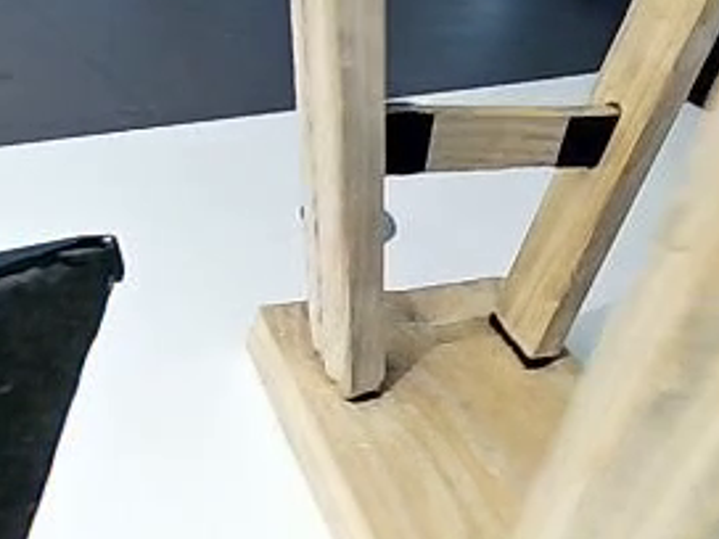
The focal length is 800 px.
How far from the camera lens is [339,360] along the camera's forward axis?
0.999 ft

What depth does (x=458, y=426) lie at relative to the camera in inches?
12.27

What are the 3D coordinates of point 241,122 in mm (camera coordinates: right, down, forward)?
(-77, -99, 548)

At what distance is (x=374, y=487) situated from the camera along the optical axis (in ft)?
0.92

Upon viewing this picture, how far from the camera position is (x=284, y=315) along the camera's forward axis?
34.8 cm

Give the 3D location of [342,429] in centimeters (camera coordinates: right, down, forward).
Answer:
(-0.5, 5.8, 30.1)

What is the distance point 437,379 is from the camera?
1.093 ft

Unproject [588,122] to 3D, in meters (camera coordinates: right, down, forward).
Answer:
(0.087, -0.056, 0.295)

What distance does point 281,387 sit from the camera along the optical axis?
327mm

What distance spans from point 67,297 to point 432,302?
0.29 meters

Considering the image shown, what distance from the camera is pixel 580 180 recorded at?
319 millimetres

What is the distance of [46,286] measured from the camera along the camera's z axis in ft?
0.30

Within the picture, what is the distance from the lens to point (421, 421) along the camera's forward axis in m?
0.31
